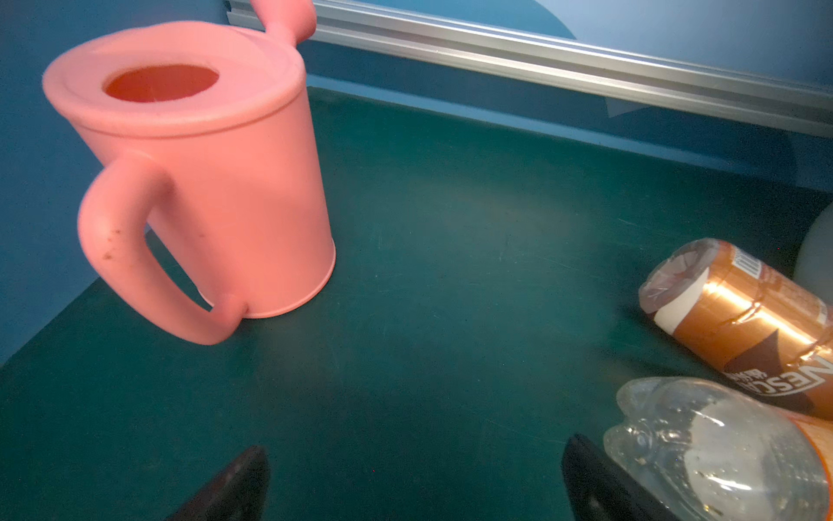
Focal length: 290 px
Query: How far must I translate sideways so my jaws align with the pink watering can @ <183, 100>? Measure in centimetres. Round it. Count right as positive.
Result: -8
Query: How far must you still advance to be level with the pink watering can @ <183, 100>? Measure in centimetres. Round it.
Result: 6
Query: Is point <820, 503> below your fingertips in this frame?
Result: yes
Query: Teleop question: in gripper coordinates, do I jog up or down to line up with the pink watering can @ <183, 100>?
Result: up
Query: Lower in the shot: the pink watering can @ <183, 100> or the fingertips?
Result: the fingertips
